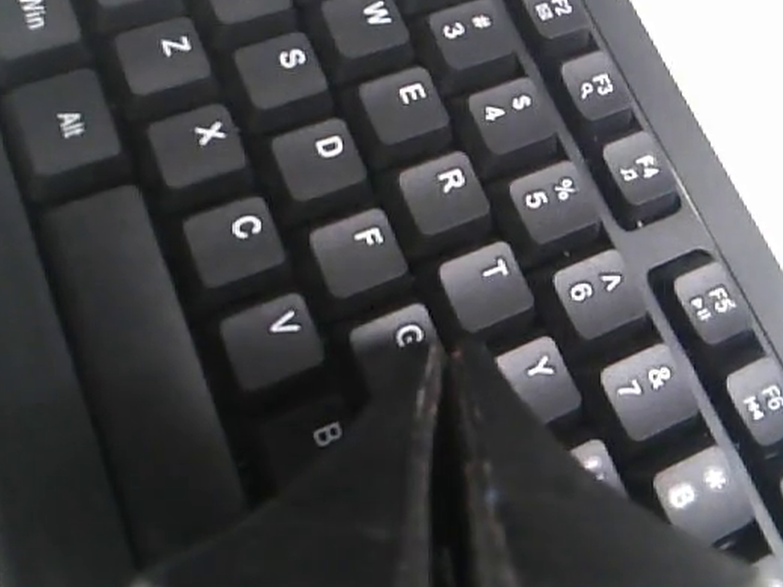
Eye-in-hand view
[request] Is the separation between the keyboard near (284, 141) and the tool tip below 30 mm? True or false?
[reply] False.
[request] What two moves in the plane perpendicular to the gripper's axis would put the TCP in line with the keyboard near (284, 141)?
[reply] Left: 28 mm and up: 41 mm.
